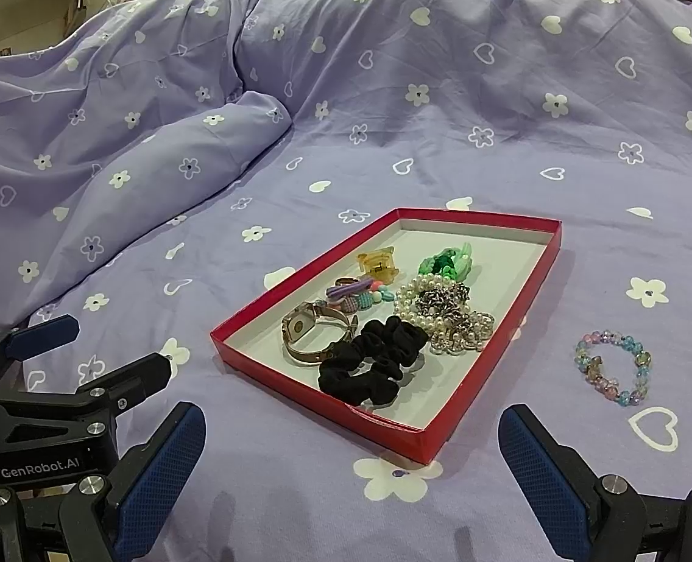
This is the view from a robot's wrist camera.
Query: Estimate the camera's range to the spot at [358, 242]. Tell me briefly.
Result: Maybe 42.3 cm.
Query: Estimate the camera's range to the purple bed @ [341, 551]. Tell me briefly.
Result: Maybe 13.3 cm.
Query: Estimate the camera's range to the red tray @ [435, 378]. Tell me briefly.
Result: Maybe 23.2 cm.
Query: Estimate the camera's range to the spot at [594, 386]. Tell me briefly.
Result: Maybe 19.2 cm.
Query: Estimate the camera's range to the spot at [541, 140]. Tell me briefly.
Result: Maybe 49.5 cm.
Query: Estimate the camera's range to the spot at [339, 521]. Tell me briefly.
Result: Maybe 14.8 cm.
